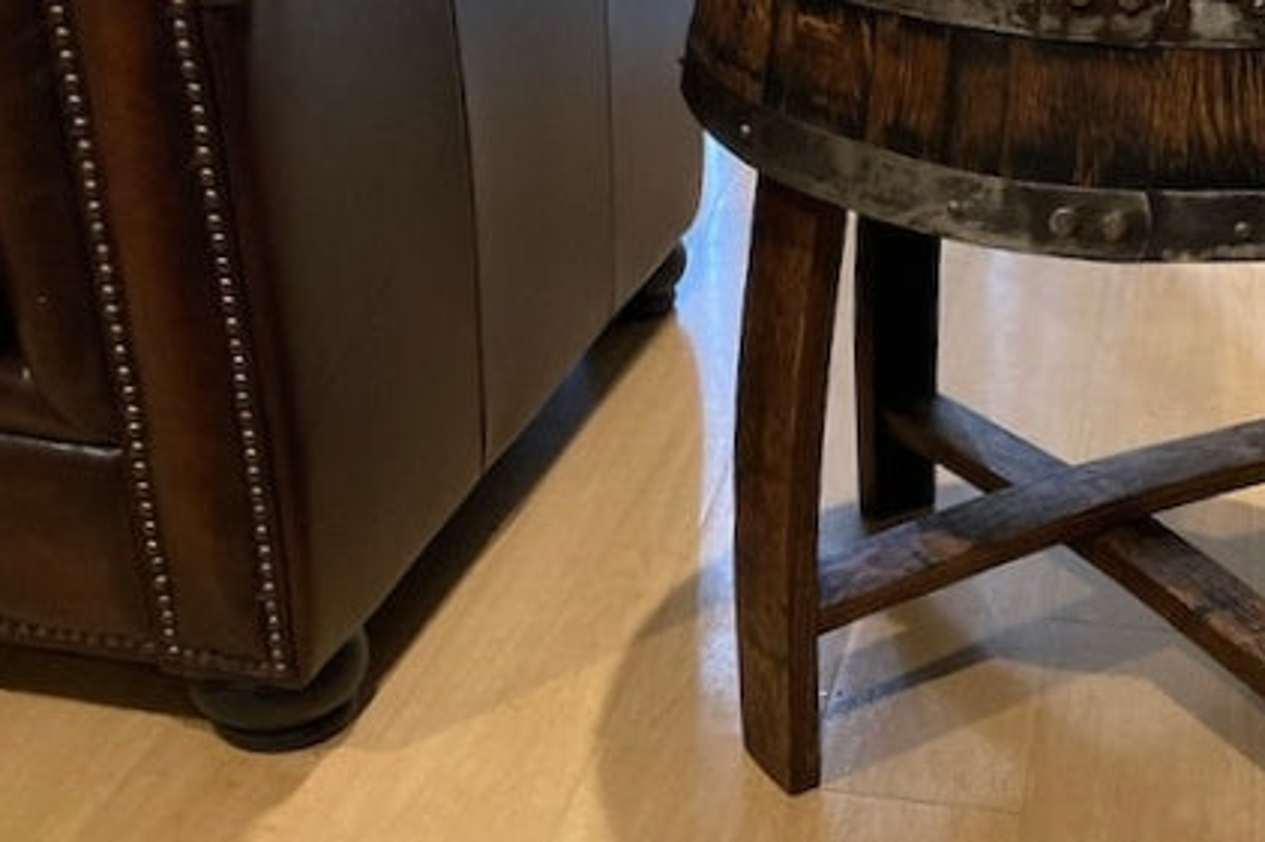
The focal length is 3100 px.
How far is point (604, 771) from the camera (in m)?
2.02
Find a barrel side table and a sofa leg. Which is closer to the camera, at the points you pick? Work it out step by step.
Barrel side table: pixel (1152, 148), depth ≈ 161.5 cm
Sofa leg: pixel (289, 702), depth ≈ 200.8 cm
Compare the depths: 161.5 < 200.8
Closer: barrel side table
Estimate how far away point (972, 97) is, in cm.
163.7
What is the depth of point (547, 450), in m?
2.42
